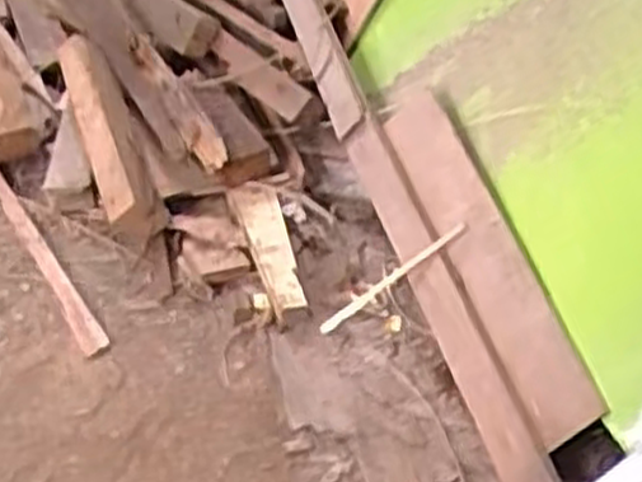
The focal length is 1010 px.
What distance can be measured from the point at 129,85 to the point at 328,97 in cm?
24.5

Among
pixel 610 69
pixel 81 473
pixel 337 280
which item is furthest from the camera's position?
pixel 337 280

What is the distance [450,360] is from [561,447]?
0.148 metres

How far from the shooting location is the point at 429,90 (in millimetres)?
1199

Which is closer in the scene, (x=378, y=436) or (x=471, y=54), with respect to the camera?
(x=378, y=436)

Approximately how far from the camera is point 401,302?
111.4cm

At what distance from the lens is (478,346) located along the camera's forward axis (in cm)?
100.2

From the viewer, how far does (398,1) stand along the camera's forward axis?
4.563 feet

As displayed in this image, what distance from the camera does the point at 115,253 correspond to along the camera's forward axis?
1.135 meters

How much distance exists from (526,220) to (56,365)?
0.495m

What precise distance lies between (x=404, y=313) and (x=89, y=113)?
0.440 metres

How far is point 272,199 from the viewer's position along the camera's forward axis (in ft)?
3.966

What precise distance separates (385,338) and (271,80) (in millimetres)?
386

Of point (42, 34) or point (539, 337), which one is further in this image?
point (42, 34)

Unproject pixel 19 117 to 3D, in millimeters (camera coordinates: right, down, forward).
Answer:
(-377, -154, 1255)

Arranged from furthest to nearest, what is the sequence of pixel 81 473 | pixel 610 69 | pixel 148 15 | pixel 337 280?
pixel 148 15 > pixel 337 280 > pixel 610 69 > pixel 81 473

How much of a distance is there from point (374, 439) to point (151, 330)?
269 mm

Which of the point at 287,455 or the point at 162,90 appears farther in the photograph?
the point at 162,90

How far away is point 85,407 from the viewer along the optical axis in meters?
0.979

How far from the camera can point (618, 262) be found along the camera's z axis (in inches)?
37.45

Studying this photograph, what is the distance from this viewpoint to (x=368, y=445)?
3.133 feet

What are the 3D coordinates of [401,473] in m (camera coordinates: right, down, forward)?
(0.073, 0.213, 0.941)

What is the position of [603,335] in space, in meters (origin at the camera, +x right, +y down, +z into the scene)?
(0.257, 0.086, 0.932)
